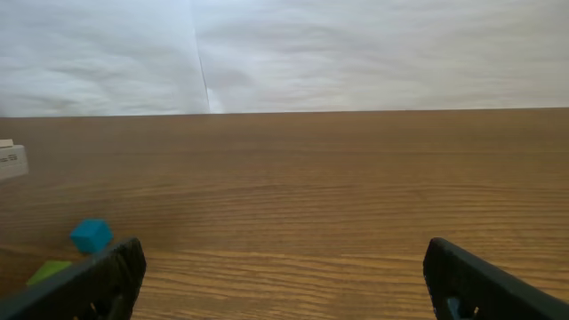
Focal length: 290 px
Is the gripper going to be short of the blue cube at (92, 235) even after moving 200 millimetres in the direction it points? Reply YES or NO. NO
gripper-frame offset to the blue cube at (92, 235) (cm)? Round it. Left by 22 centimetres, then down by 15 centimetres, then forward by 17 centimetres
